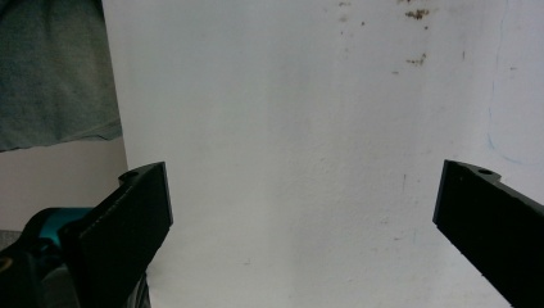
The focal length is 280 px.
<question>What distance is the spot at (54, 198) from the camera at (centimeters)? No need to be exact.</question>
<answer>about 98 cm</answer>
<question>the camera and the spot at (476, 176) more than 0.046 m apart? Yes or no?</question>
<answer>yes</answer>
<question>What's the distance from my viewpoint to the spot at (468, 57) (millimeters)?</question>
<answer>about 208 mm</answer>
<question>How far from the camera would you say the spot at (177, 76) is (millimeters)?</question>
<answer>about 223 mm</answer>
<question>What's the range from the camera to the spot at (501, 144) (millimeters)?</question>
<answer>about 220 mm</answer>
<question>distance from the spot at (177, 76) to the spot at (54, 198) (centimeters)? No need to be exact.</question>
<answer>about 104 cm</answer>
